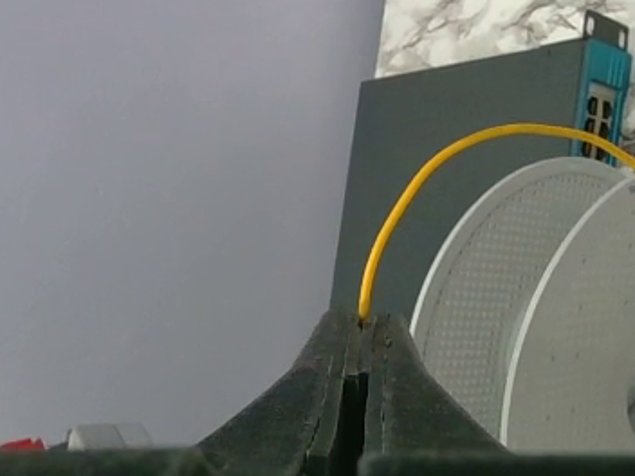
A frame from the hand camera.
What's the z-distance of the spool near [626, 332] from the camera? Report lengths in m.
0.297
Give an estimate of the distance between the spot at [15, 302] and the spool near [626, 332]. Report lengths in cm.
54.3
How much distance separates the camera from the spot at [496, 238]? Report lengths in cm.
32.6
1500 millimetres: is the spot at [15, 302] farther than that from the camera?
No.
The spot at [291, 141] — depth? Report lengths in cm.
77.2
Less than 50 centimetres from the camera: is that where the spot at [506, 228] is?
Yes.
